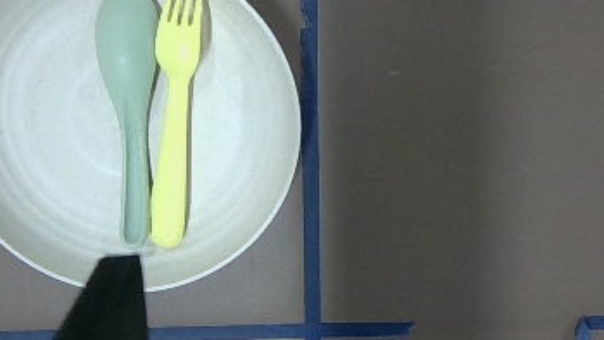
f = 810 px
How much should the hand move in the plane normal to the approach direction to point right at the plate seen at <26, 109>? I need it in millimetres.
Shift 192 mm to the left and 44 mm down.
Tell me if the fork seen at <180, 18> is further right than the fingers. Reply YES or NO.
NO
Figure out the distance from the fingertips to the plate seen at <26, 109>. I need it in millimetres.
360 mm away.
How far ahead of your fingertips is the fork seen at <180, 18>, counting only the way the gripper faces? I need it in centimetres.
About 29.1 cm, forward only.
